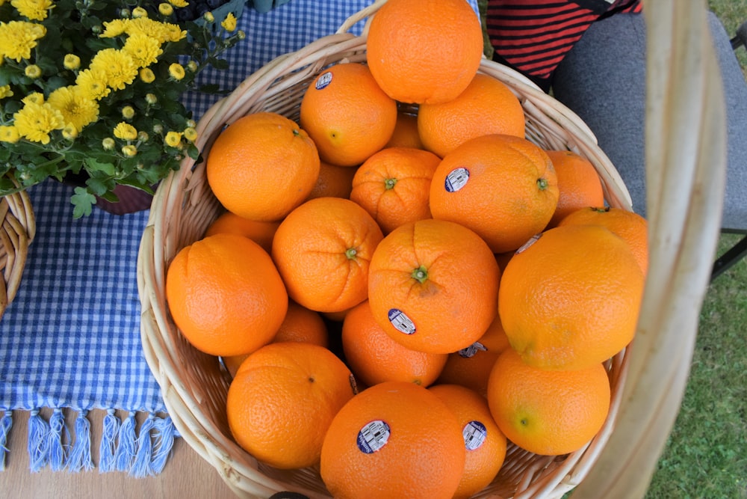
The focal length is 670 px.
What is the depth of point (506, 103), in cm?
57.4
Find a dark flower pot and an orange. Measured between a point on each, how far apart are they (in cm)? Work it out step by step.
Dark flower pot: at (121, 191), depth ≈ 58.0 cm
Orange: at (571, 297), depth ≈ 42.2 cm
Difference in the image plane ≈ 35.2 cm
Depth difference = 58.0 - 42.2 = 15.8 cm
Distance = sqrt(difference in the image plane^2 + depth difference^2) = sqrt(35.2^2 + 15.8^2) = 38.6 cm
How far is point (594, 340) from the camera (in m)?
0.428
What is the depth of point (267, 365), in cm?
48.3
